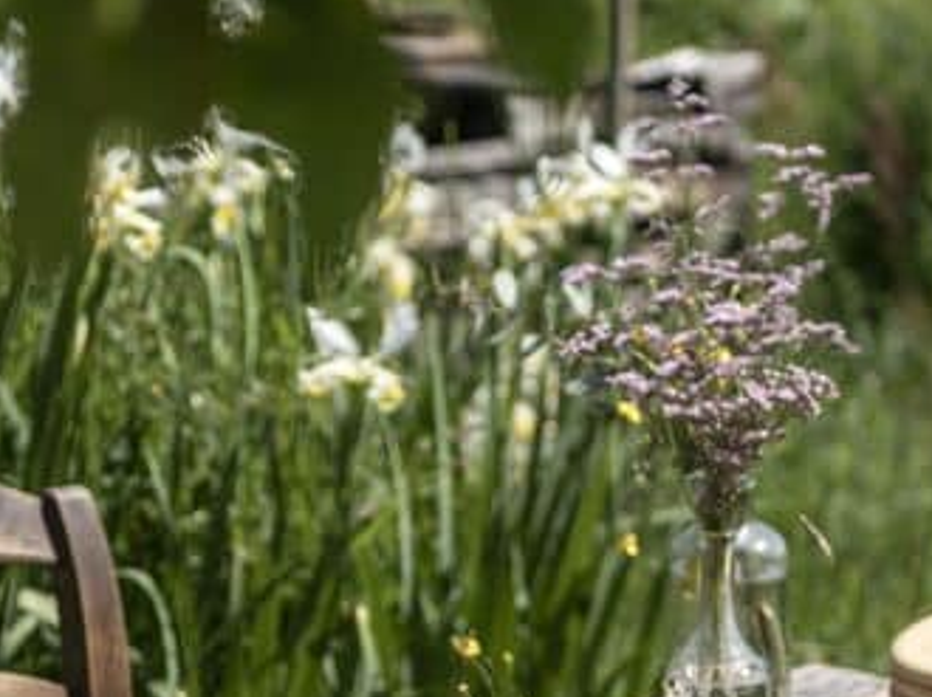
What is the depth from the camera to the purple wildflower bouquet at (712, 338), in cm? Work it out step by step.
Edges: (697, 165), (700, 527)
Physical size across the line of sight: about 33.4 cm
Size in the image = sqrt((700 - 697)^2 + (527 - 165)^2) = 362 px
Focal length: about 3410 px
Distance = focal length * physical size / size in the image = 3410 * 33.4 / 362 = 314.6 cm
